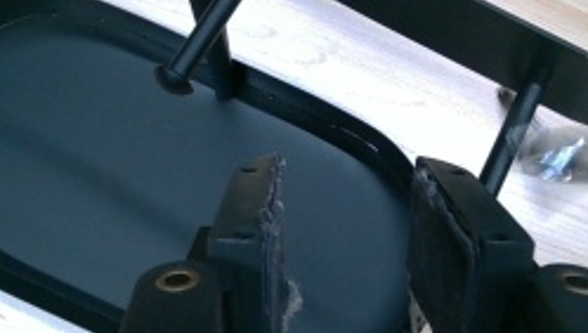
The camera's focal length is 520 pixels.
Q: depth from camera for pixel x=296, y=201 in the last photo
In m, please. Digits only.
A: 0.292
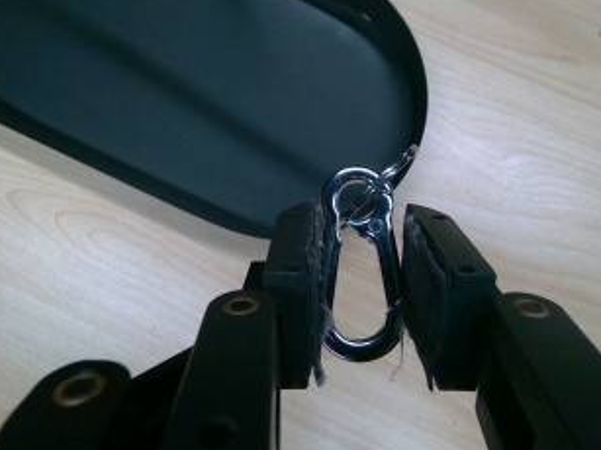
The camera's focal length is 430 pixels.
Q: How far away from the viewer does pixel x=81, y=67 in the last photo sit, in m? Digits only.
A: 0.255
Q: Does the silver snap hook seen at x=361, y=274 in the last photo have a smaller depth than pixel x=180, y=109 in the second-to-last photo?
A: yes
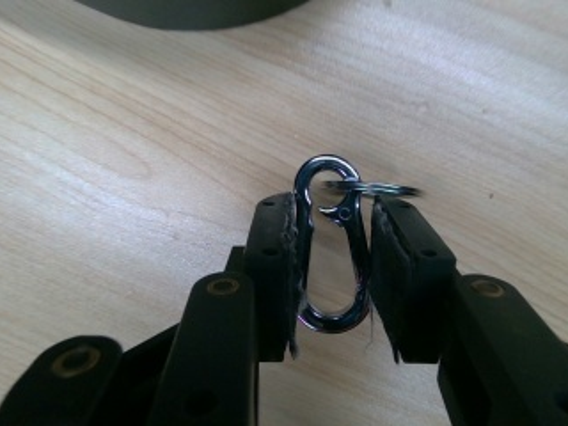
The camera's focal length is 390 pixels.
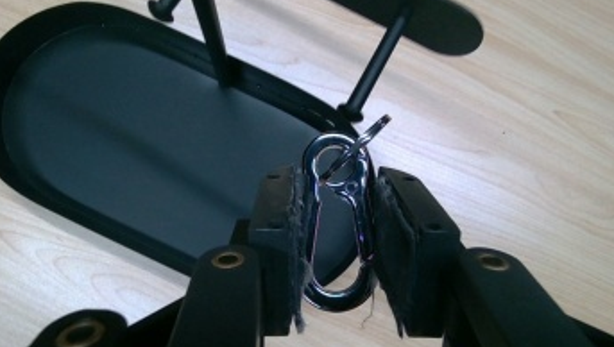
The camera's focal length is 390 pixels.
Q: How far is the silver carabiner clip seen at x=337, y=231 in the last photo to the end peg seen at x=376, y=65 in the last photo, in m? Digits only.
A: 0.198
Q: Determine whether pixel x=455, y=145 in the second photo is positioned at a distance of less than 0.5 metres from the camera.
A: yes
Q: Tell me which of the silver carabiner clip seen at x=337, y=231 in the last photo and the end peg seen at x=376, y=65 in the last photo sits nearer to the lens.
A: end peg
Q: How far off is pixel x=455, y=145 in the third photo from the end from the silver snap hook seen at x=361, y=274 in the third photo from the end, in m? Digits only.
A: 0.096
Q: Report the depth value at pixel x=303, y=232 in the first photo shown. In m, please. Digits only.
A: 0.289
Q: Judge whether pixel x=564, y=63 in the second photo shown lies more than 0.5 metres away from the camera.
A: no
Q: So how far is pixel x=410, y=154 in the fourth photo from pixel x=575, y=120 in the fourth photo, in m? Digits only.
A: 0.153
